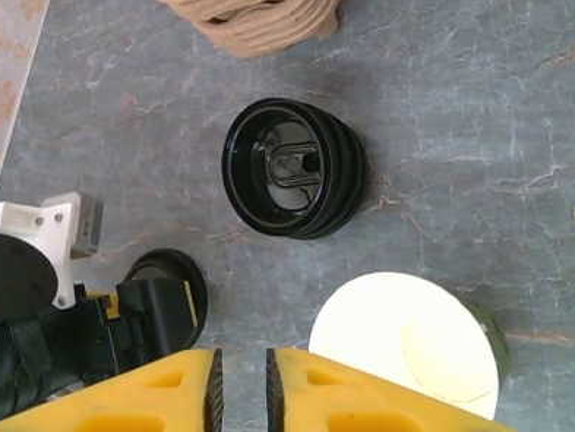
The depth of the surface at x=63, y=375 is 0.354 m.
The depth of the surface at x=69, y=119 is 0.571 m.
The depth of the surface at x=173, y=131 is 0.498 m.
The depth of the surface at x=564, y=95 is 0.347 m.
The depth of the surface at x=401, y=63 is 0.399 m.
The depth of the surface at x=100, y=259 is 0.528 m.
